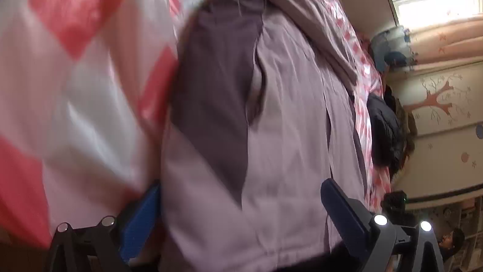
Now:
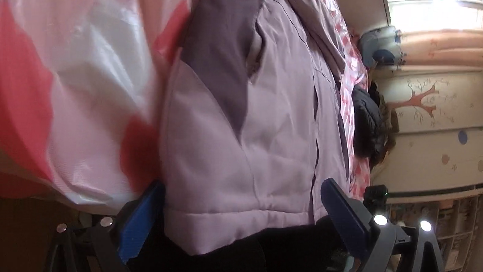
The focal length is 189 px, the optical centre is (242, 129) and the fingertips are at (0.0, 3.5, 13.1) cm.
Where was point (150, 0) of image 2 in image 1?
[125, 58]
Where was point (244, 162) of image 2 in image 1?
[245, 223]
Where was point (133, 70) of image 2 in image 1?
[118, 142]
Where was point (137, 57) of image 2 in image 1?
[120, 126]
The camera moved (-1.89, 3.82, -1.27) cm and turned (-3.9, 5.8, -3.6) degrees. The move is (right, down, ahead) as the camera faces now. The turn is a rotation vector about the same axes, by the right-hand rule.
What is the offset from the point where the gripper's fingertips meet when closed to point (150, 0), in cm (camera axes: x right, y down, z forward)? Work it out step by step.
Match in image 1: (125, 58)
Lens distortion: large, but it has little effect on this depth
With the camera's turn undone = (125, 58) rotated by (3.9, -5.8, 3.6) degrees = (98, 28)
Parallax in x = 98 - 150 = -52 px
Pixels from centre = 98 - 242 = -144 px
Depth = (focal length * move right - pixels from centre * move ahead) / parallax = (189 * (-1.89) - (-144) * (-1.27)) / (-52) = (-357.21 - 182.88) / (-52) = -540.09 / (-52) = 10.4 cm
Right of the camera: about -6.9 cm
Down from the camera: about -9.7 cm
From the fingertips = (right, down, depth) - fingertips = (-6.9, -9.7, 10.4) - (0.0, 3.5, 13.1) = (-6.9, -13.2, -2.7) cm
Between the fingers? no
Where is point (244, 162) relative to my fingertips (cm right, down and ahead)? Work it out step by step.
Match in image 1: (245, 223)
Lens distortion: too large to triangulate
Estimated depth: about 14.7 cm
Right of the camera = (x - centre x) * depth / focal length = (244 - 242) * 14.7 / 189 = 0.2 cm
Down from the camera = (y - centre y) * depth / focal length = (162 - 129) * 14.7 / 189 = 2.6 cm
From the fingertips = (right, down, depth) - fingertips = (0.2, 2.6, 14.7) - (0.0, 3.5, 13.1) = (0.2, -0.9, 1.6) cm
Between the fingers? no
